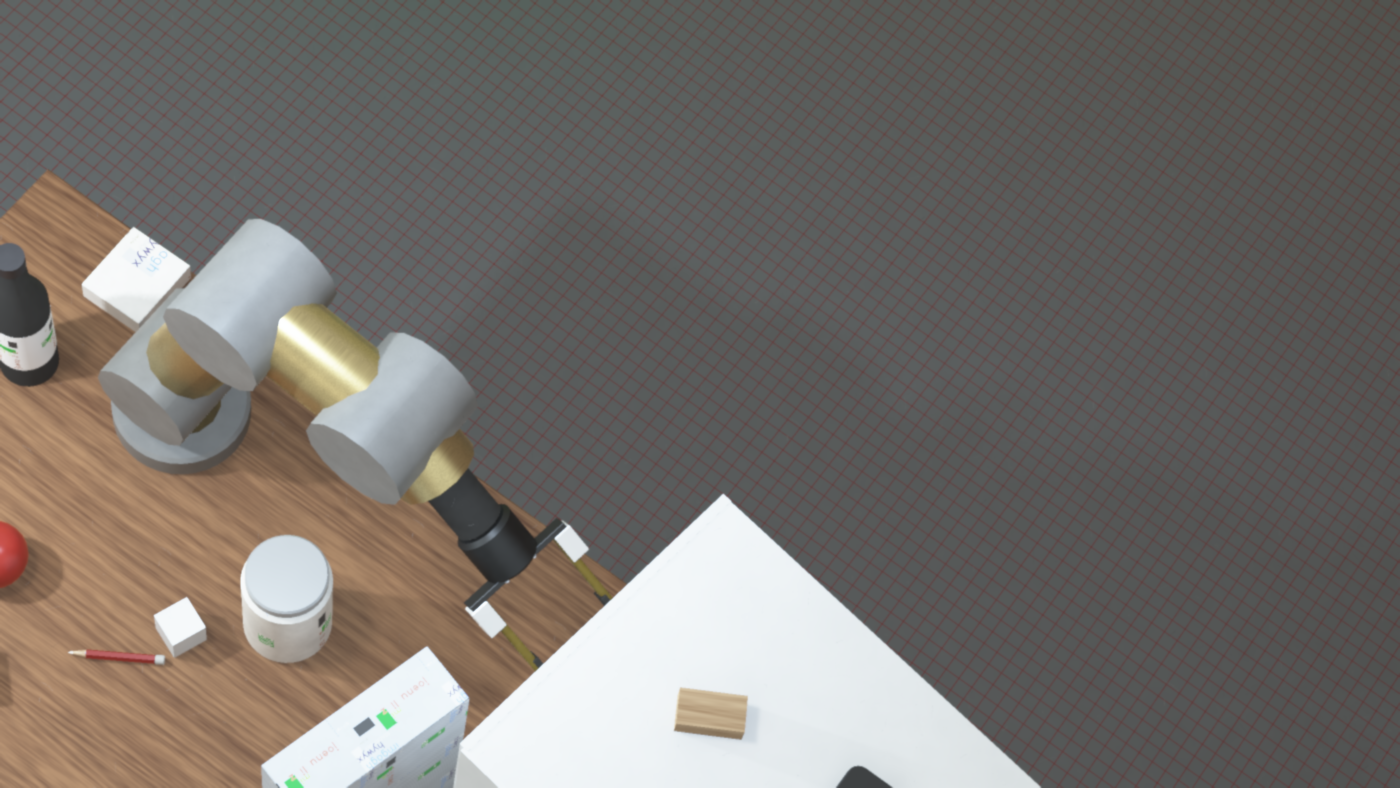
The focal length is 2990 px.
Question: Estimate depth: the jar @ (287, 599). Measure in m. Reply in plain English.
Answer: Close to 2.82 meters.

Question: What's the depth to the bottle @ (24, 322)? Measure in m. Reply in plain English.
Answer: Depth: 2.89 meters.

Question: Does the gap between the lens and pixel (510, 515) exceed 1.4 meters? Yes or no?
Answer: Yes.

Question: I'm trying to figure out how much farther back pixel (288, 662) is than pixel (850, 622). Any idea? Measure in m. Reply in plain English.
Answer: Looks like 0.45 meters.

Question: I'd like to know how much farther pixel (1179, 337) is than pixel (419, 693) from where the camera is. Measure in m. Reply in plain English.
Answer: That's about 1.63 meters.

